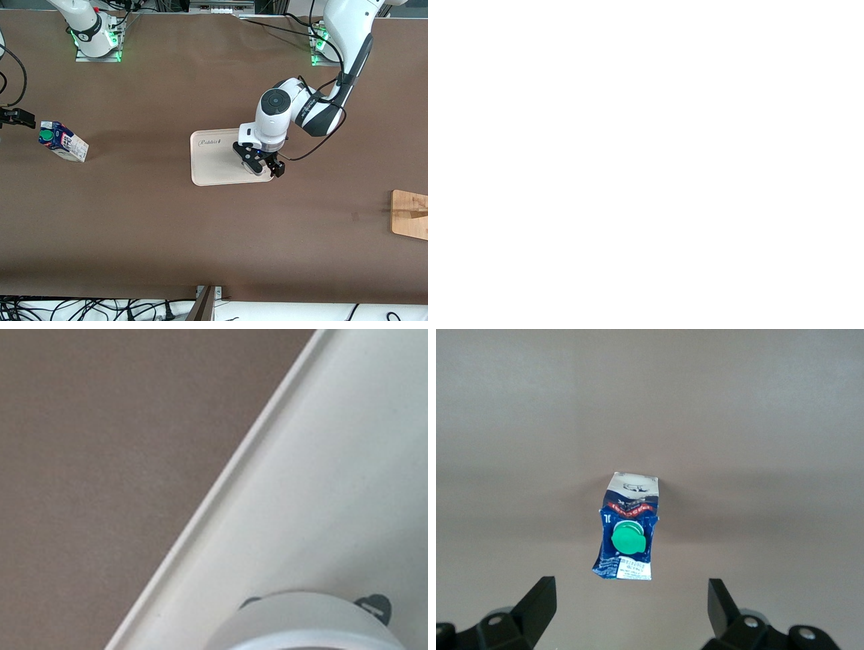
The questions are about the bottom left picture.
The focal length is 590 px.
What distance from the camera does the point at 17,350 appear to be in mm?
244

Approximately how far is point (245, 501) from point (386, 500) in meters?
0.054

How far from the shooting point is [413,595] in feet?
0.734

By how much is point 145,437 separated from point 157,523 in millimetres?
36

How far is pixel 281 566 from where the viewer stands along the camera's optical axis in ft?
0.751

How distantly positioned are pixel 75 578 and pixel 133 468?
52 mm

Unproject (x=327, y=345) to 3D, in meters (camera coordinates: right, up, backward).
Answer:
(0.043, 0.055, -0.229)

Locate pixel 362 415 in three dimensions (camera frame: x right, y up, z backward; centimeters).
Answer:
(5.6, 2.8, -22.8)

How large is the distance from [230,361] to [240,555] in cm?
7.7

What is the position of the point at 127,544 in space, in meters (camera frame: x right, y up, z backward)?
(-0.036, -0.022, -0.238)

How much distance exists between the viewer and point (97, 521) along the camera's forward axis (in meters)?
0.240

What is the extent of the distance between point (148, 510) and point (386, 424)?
0.098 metres

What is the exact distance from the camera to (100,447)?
24.0 cm

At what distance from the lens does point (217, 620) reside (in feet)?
0.757

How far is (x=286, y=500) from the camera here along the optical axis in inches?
9.02

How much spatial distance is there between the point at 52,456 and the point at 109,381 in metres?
0.039

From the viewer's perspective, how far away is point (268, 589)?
229 millimetres

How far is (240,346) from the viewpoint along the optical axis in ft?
0.770
